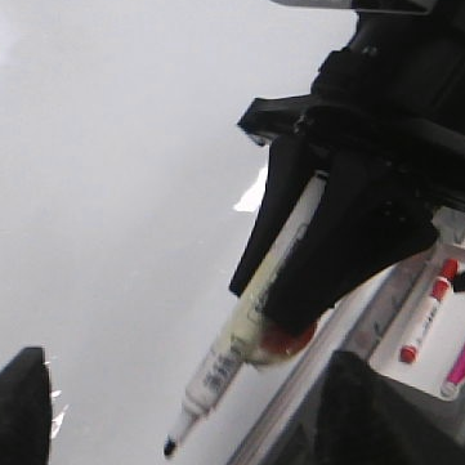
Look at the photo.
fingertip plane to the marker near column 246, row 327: 11.3 cm
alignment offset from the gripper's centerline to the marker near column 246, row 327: 2.5 cm to the right; 5.4 cm down
